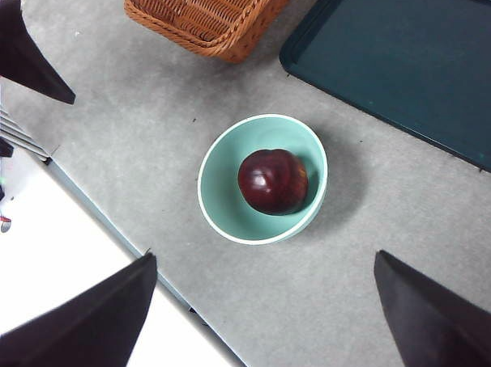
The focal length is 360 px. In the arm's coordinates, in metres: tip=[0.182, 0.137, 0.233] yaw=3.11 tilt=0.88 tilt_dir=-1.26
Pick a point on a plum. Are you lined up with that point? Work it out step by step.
Plum: pixel (273, 181)
Going straight down, the gripper lands at: (359, 314)
Gap right in the picture ≈ -0.051 m
Gap up in the picture ≈ 0.099 m
Picture right, in the arm's axes = (cos(yaw), sin(yaw)) = (cos(3.11), sin(3.11)) = (-1.000, 0.032)
Picture up, in the arm's axes = (-sin(yaw), cos(yaw)) = (-0.032, -1.000)
Move = gap right × picture right + gap up × picture up = -0.051 × (-1.000, 0.032) + 0.099 × (-0.032, -1.000) = (0.048, -0.101) m
Goal = tip + move = (0.182, 0.137) + (0.048, -0.101) = (0.230, 0.036) m
Length of the move = √(0.048² + (-0.101)²) = 0.112 m
Lined up (within 0.02 m)? 0.112 ≥ 0.02, so no
